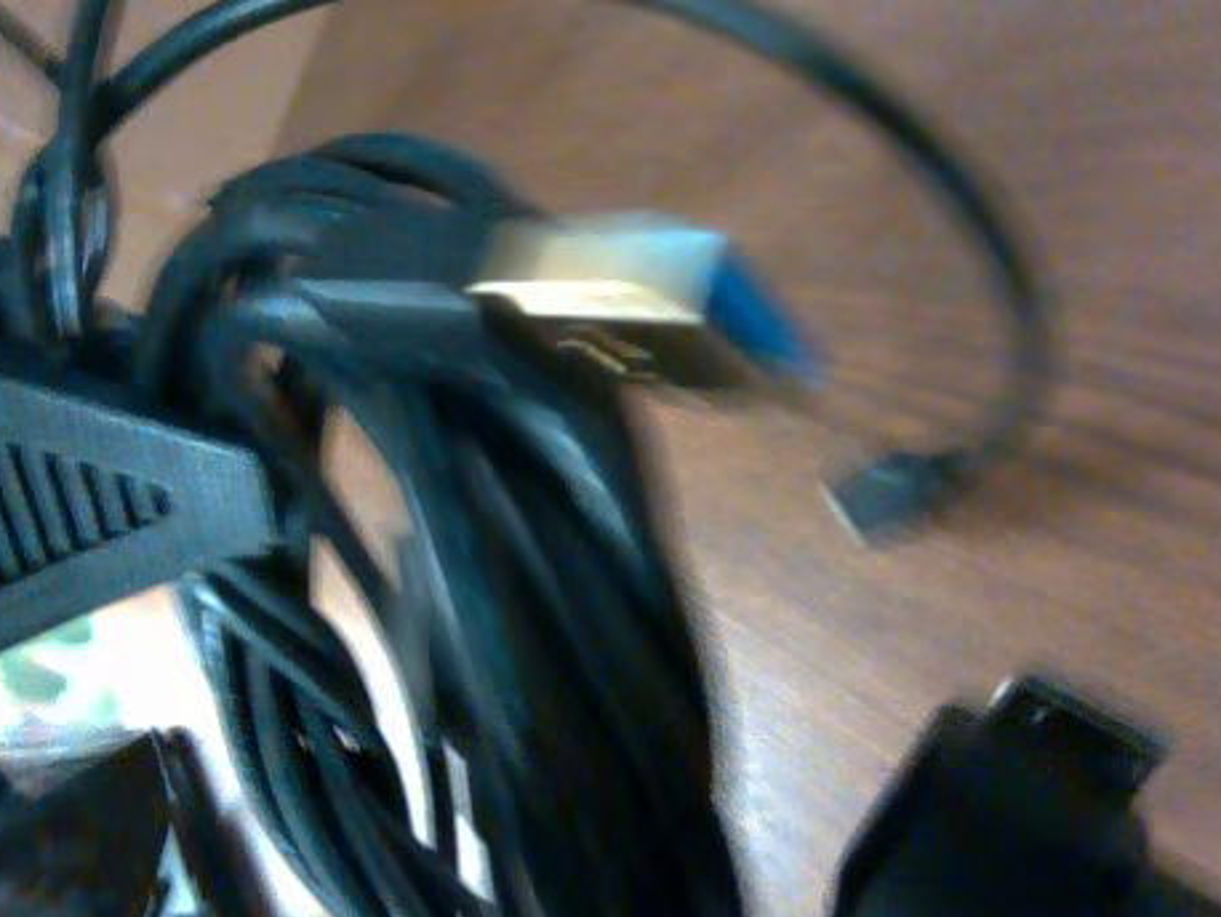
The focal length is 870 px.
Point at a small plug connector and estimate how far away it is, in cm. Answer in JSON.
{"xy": [897, 491], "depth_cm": 23.2}
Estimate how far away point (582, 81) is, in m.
0.421
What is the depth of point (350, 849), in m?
0.137
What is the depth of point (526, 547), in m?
0.099
